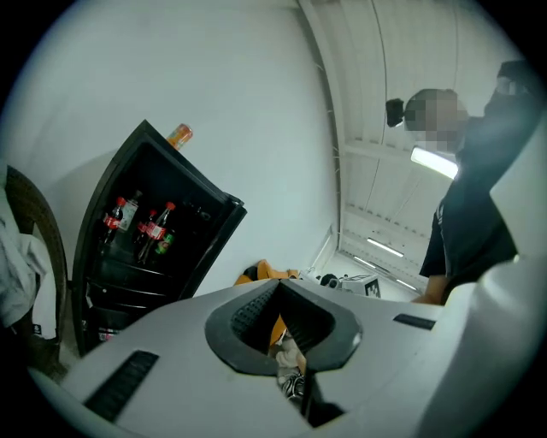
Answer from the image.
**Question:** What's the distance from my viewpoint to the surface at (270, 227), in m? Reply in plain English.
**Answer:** The camera sees the surface at (270, 227) at a depth of 1.353 m.

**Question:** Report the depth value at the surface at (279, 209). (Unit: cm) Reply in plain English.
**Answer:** The range from the camera to the surface at (279, 209) is 135.0 cm.

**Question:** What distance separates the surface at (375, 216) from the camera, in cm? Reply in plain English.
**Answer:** The z-distance from the camera to the surface at (375, 216) is 273.1 cm.

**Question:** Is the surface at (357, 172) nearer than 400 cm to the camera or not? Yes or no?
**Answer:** yes

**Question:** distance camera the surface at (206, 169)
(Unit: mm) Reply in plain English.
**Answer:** The surface at (206, 169) is at a depth of 670 mm.

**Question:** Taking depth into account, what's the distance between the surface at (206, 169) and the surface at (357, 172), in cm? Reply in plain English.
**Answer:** The direct distance between the surface at (206, 169) and the surface at (357, 172) works out to 246.7 cm.

